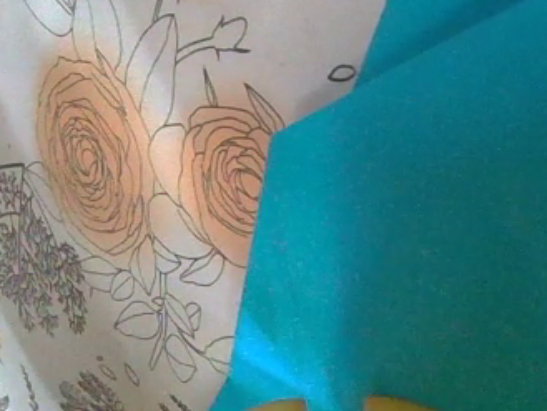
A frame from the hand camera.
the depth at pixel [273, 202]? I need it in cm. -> 9.1
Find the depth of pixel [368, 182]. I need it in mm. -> 79
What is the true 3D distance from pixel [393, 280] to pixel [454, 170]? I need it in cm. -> 1.7
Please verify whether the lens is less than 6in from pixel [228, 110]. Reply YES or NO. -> YES
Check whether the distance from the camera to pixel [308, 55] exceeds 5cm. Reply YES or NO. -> YES
